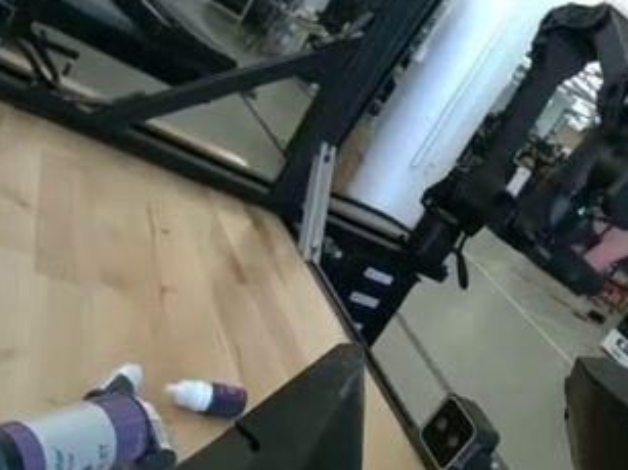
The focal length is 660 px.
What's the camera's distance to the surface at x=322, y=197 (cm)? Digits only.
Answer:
81.6
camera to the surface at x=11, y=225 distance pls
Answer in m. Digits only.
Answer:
0.505
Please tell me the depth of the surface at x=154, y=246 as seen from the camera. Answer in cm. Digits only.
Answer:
58.5
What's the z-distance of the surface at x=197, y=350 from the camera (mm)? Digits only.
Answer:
484
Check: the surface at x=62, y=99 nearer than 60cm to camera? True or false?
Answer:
False
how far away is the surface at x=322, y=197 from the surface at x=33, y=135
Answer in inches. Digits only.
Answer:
12.4
